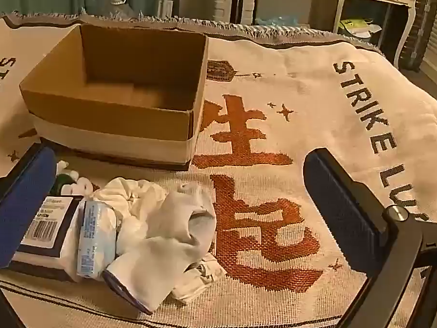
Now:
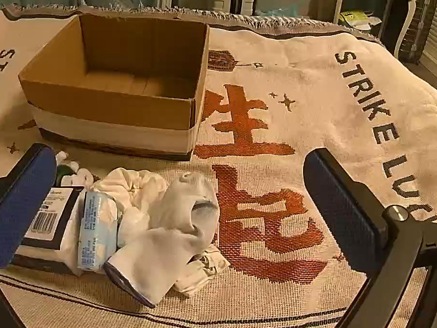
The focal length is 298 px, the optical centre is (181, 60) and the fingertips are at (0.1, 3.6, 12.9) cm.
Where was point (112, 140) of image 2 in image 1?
[111, 149]
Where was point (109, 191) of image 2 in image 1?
[108, 200]
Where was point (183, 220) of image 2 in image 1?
[180, 229]
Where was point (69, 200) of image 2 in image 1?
[69, 209]
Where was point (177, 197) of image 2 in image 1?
[175, 206]
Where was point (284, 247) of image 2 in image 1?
[280, 256]
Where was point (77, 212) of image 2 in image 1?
[76, 220]
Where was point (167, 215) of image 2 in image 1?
[165, 224]
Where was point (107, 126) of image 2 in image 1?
[106, 136]
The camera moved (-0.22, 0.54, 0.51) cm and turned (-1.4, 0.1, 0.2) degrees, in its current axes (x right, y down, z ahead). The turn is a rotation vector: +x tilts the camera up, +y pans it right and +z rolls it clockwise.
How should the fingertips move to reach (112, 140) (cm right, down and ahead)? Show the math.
Same point in image 1: (111, 149)
Lens distortion: small
Corrected for the turn = (111, 149) rotated by (1.4, -0.1, -0.2) degrees = (111, 141)
Shift in x = 111 - 112 = -1 px, too small to triangulate
Estimated depth ≈ 34.8 cm
Right of the camera ≈ -8.5 cm
Down from the camera ≈ 9.7 cm
From the fingertips = (right, down, depth) - fingertips = (-8.5, 9.7, 34.8) - (0.1, 3.6, 12.9) = (-8.6, 6.1, 21.9) cm
Between the fingers? no
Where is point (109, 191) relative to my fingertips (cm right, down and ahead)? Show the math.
Same point in image 1: (108, 200)
Lens distortion: too large to triangulate
Estimated depth ≈ 28.2 cm
Right of the camera ≈ -7.5 cm
Down from the camera ≈ 13.6 cm
From the fingertips = (right, down, depth) - fingertips = (-7.5, 13.6, 28.2) - (0.1, 3.6, 12.9) = (-7.6, 10.0, 15.3) cm
Between the fingers? no
